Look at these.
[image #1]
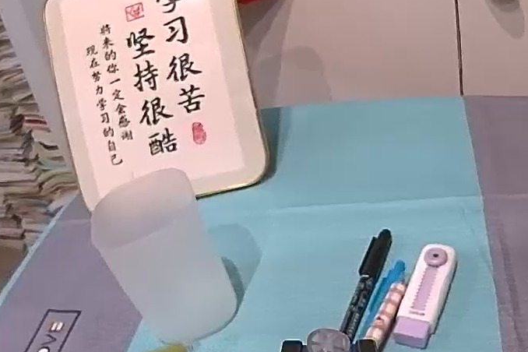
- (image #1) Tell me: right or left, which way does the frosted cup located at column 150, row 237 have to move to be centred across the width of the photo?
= right
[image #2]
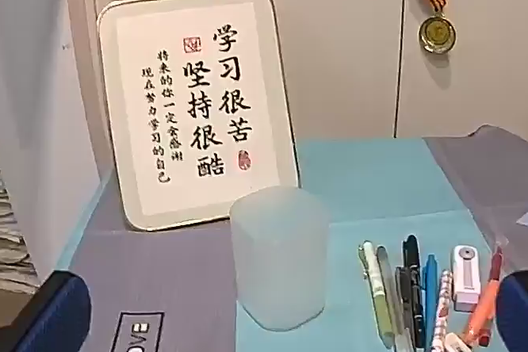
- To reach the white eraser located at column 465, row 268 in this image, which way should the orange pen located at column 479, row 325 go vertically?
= up
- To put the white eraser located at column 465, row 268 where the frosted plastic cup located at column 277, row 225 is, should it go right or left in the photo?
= left
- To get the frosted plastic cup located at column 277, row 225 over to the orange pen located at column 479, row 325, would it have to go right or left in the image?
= right
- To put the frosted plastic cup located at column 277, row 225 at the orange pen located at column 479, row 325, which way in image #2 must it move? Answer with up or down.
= down
